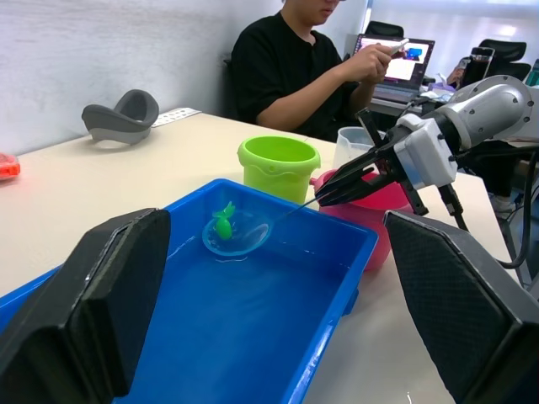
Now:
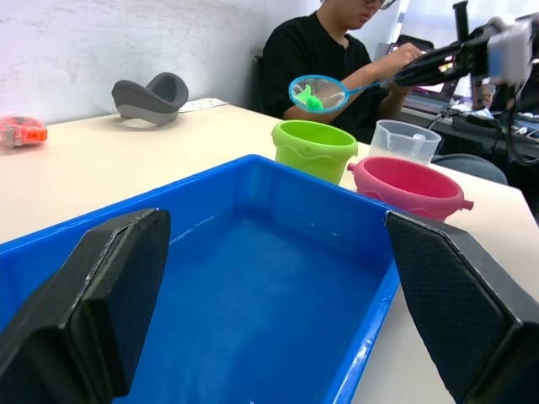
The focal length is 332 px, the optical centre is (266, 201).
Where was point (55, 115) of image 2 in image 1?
[27, 144]
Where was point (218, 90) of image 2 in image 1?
[190, 99]
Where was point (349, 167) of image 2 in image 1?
[311, 182]
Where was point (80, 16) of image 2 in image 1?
[41, 44]
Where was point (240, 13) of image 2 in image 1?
[204, 21]
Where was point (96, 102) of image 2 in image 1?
[67, 126]
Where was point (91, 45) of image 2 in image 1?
[56, 72]
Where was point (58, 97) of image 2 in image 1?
[28, 126]
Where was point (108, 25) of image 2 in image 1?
[71, 50]
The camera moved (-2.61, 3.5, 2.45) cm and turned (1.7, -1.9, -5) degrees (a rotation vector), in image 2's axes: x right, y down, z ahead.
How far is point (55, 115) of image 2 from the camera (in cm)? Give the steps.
In image 1: (27, 144)
Lens distortion: small
Corrected for the turn = (27, 144) rotated by (-1.7, 1.9, 5) degrees = (50, 136)
Disparity in y = 136 - 115 = 21 px
Pixels from centre = 136 - 201 = -65 px
Depth = (focal length · move down - pixels from centre · move ahead) / disparity = (332 · 3.5 - (-65) · 2.45) / 21 = (1162 - (-159.25)) / 21 = 1321.25 / 21 = 62.9 cm
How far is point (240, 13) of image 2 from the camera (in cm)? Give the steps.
In image 1: (204, 21)
Lens distortion: small
Corrected for the turn = (204, 21) rotated by (-1.7, 1.9, 5) degrees = (231, 30)
Disparity in y = 30 - 13 = 17 px
Pixels from centre = 30 - 201 = -171 px
Depth = (focal length · move down - pixels from centre · move ahead) / disparity = (332 · 3.5 - (-171) · 2.45) / 17 = (1162 - (-418.95)) / 17 = 1580.95 / 17 = 93.0 cm
